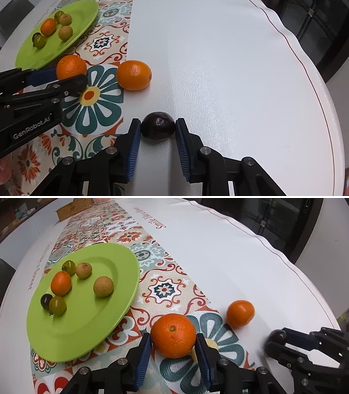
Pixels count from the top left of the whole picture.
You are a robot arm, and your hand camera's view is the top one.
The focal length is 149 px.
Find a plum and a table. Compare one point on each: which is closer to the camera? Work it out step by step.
Plum: at (157, 127), depth ≈ 10.9 cm
Table: at (228, 37), depth ≈ 18.8 cm
Compare the depths: 10.9 < 18.8
Closer: plum
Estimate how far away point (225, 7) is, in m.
0.233
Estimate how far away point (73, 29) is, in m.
0.239
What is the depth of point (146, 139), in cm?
12.8
